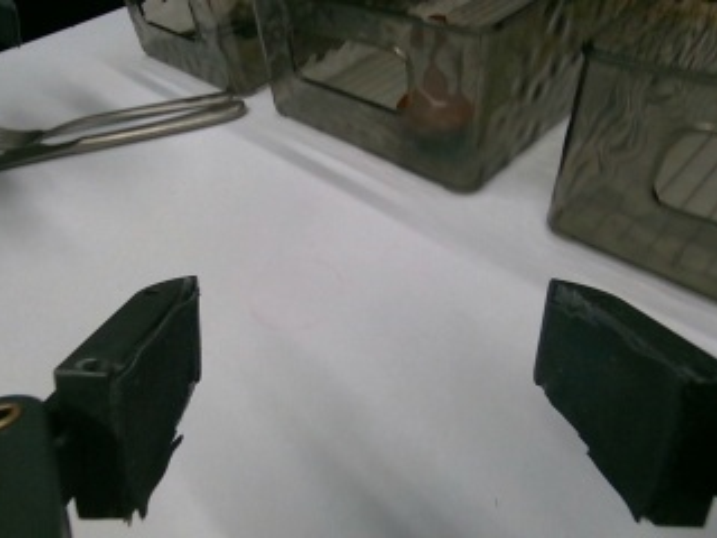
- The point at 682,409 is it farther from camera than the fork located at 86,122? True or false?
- False
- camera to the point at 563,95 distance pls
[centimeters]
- 25.5 centimeters.
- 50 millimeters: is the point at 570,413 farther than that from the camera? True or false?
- True
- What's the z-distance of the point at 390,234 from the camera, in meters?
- About 0.220 meters from the camera.
